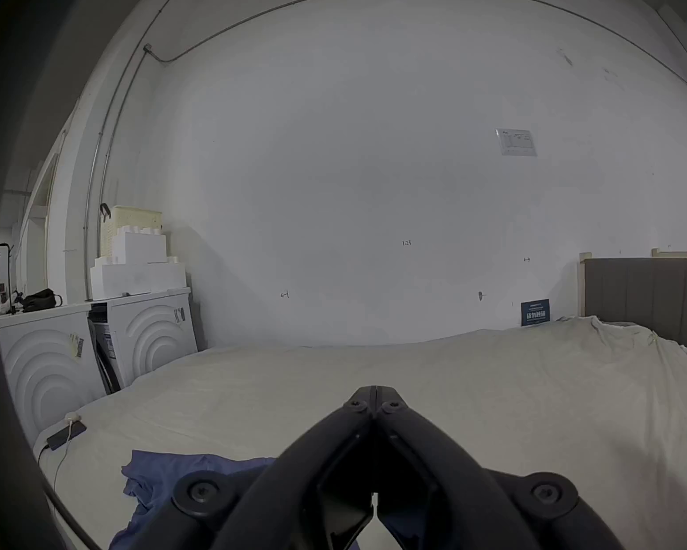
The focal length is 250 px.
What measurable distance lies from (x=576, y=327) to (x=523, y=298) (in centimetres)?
32.1

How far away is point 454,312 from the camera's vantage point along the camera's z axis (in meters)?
1.097

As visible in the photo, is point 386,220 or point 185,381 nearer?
point 185,381

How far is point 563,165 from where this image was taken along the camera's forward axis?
36.27 inches

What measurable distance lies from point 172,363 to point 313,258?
0.860 metres

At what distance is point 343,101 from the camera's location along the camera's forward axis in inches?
46.61

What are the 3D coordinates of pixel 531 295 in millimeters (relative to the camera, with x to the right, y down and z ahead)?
(932, 102, 1004)

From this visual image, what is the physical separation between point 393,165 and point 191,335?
143.3cm

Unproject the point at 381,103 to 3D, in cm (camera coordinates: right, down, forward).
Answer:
(17.8, -93.0, 113.7)

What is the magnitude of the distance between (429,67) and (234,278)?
166.4 centimetres

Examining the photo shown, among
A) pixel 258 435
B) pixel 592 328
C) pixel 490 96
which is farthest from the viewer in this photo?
pixel 490 96

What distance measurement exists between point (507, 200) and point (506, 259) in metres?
0.296

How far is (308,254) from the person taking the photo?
1.252 meters

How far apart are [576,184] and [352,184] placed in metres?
1.256

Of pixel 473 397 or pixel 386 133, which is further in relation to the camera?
pixel 386 133

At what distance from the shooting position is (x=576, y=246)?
3.041 ft

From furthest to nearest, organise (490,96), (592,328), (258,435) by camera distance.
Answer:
(490,96) → (592,328) → (258,435)

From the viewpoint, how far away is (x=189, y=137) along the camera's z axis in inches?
56.93

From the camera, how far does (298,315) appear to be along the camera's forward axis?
1273mm

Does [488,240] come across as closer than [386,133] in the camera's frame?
Yes

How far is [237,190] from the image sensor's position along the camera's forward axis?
4.402ft

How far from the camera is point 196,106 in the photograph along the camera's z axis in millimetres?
1437

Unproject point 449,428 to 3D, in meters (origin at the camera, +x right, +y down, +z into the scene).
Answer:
(0.213, 0.323, 0.425)
